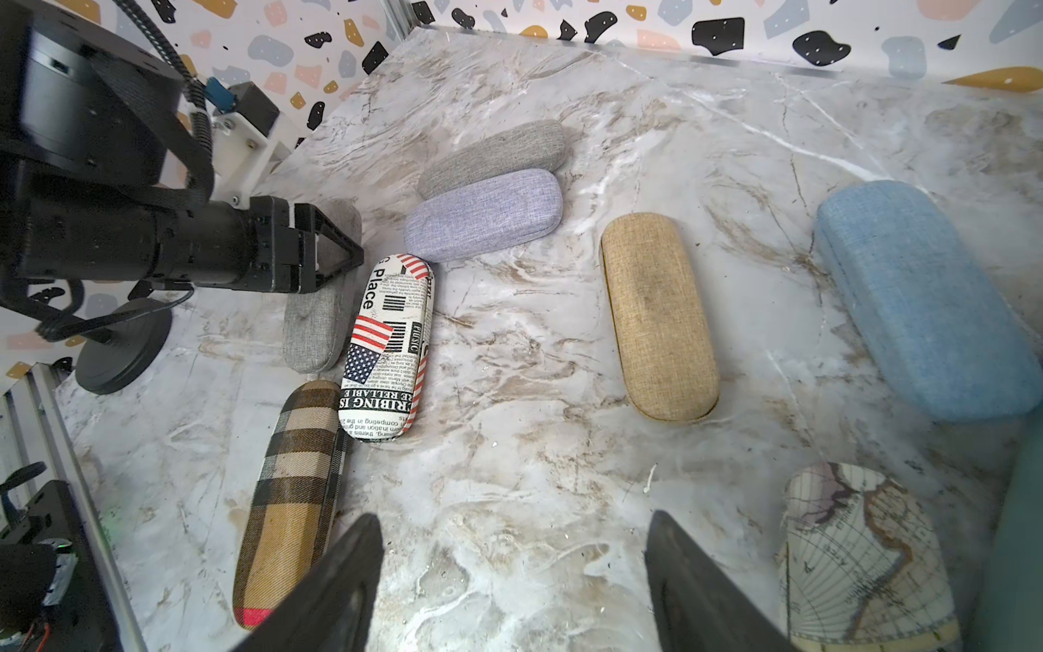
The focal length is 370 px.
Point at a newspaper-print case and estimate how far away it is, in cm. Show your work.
Pixel: (389, 350)
Edges: (372, 441), (403, 254)
Apparent size = sqrt((403 - 372)**2 + (441 - 254)**2) = 190 px
True size ~ 15.6 cm
Distance from the camera = focal length * true size / apparent size = 370 * 15.6 / 190 = 30.4 cm
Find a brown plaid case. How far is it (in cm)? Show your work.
Pixel: (293, 491)
Edges: (253, 496), (333, 517)
Apparent size = sqrt((333 - 253)**2 + (517 - 496)**2) = 83 px
True size ~ 6.1 cm
Distance from the camera = focal length * true size / apparent size = 370 * 6.1 / 83 = 27.2 cm
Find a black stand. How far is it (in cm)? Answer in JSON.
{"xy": [124, 344], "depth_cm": 42.4}
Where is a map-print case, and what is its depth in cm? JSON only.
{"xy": [857, 558], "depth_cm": 17.0}
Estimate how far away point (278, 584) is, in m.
0.238
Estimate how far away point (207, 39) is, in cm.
48.4
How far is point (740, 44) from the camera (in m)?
0.406
